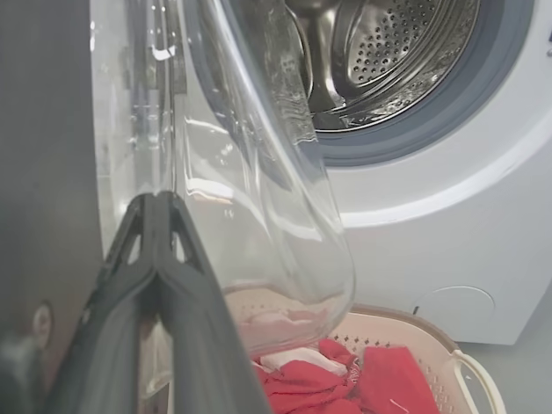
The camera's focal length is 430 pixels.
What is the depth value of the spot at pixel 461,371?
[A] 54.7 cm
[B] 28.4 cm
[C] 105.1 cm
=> A
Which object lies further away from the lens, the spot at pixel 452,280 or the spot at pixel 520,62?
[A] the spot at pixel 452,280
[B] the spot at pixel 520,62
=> A
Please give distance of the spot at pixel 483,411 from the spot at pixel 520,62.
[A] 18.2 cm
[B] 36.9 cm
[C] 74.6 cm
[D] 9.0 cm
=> B
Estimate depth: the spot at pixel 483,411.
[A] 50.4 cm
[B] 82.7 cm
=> A
